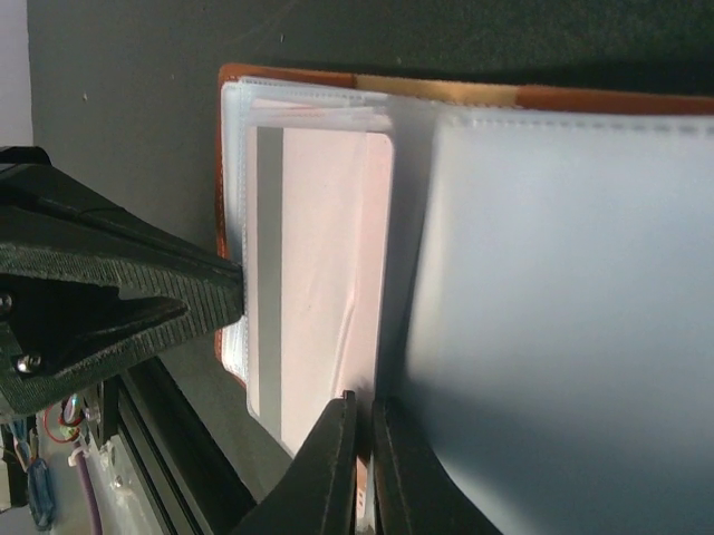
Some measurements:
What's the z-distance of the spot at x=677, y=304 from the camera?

Roughly 5.3 centimeters

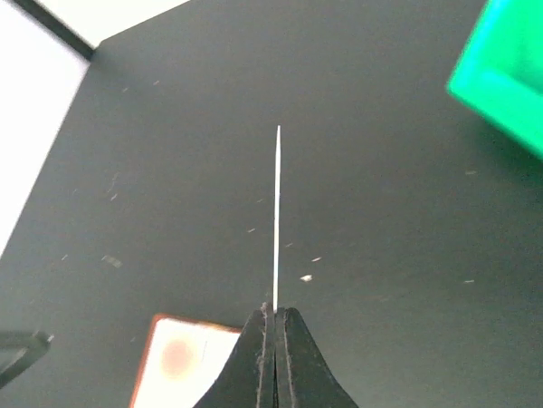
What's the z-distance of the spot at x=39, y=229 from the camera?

Roughly 57.7 centimeters

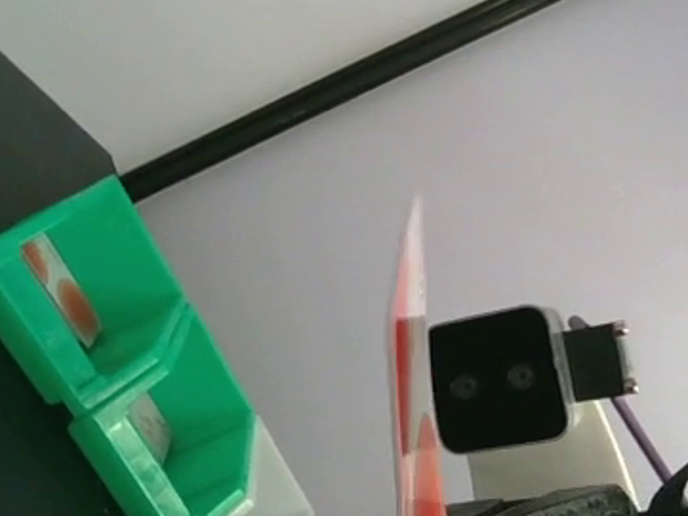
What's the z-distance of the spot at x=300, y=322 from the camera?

Roughly 87.6 centimeters

